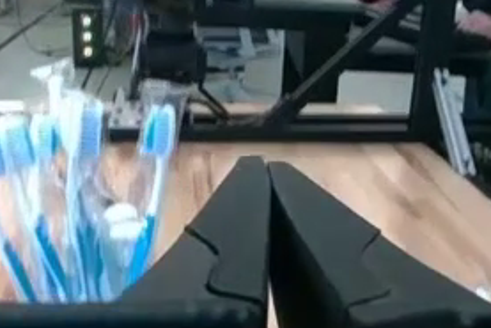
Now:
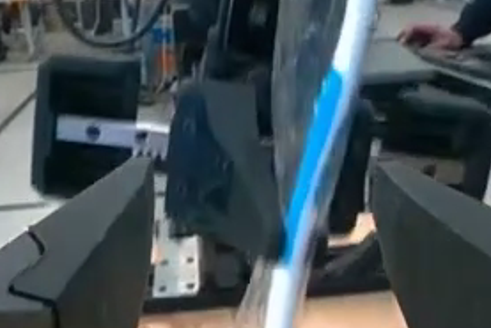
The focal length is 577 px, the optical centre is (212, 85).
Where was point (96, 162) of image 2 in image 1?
moved
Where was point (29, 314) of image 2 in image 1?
on the gripper
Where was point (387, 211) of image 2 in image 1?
on the gripper
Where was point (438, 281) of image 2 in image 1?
on the gripper
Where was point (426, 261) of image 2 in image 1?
on the gripper
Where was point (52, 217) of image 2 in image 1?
on the gripper
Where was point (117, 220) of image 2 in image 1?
on the gripper
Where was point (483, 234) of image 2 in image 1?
on the gripper
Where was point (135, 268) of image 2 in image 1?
on the gripper
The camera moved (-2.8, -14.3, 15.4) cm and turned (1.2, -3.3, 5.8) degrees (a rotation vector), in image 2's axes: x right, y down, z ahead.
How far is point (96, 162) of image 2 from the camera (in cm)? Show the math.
Same point in image 1: it moved, so can't triangulate
Estimated depth ~ 24.2 cm
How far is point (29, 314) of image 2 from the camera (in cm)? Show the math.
Same point in image 1: it moves with the camera, so can't triangulate
Estimated depth ~ 5.5 cm
